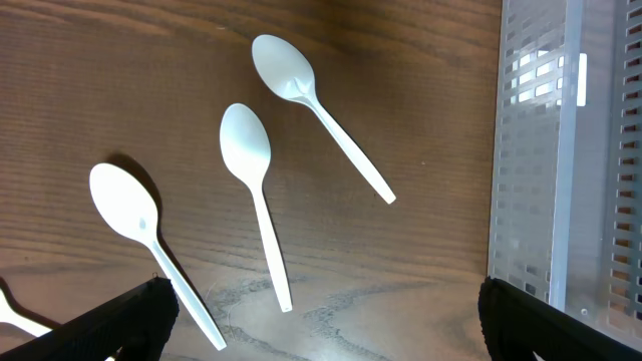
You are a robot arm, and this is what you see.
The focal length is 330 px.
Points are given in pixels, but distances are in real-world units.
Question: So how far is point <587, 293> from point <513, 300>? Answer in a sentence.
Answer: The estimated distance from point <513, 300> to point <587, 293> is 28.1 centimetres.

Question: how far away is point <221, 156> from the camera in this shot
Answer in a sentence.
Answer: Point <221, 156> appears at a camera distance of 25.4 centimetres.

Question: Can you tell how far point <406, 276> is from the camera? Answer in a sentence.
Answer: Point <406, 276> sits 26.9 centimetres from the camera.

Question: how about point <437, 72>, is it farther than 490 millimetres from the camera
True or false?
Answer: False

